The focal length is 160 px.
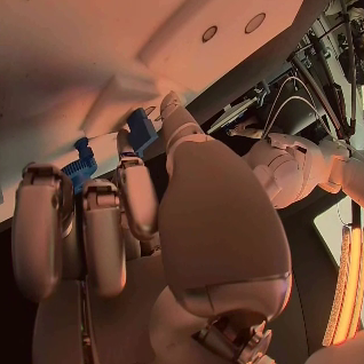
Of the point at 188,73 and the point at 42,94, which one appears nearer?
the point at 42,94

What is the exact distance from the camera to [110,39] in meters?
0.053

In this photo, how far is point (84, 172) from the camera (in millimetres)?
150

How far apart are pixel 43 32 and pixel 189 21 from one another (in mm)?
68

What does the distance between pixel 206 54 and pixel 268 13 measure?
6.5 centimetres

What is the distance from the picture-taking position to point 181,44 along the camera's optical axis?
77 mm

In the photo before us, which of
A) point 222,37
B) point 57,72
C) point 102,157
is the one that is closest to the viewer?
point 57,72

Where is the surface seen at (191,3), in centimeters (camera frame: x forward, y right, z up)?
(5.6, 0.7, 7.1)

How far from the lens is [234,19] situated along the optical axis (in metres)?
0.079

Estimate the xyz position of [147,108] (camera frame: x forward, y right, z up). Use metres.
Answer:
(0.131, -0.031, 0.054)

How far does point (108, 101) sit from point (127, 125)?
50 millimetres

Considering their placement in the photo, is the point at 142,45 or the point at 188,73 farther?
the point at 188,73

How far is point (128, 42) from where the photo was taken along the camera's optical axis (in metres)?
0.062

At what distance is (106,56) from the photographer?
6.1cm

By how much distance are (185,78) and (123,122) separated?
0.210ft

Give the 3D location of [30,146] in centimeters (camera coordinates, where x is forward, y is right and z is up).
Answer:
(6.9, -10.0, 1.7)

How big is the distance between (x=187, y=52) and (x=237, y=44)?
0.066 metres

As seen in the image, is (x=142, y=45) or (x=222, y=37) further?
(x=222, y=37)

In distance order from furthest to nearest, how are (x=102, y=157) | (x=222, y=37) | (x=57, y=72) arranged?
(x=102, y=157), (x=222, y=37), (x=57, y=72)

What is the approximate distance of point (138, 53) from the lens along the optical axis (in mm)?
73

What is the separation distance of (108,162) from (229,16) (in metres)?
0.236

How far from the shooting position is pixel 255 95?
120.4cm

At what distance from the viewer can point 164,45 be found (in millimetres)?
71
